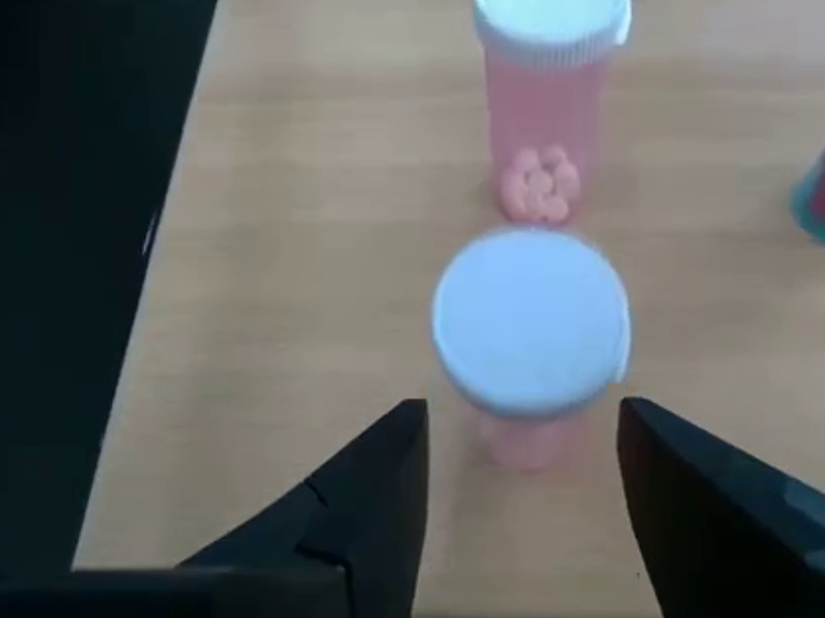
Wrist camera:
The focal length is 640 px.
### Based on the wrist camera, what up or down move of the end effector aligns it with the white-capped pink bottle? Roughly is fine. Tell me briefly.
I'd say 2 cm up.

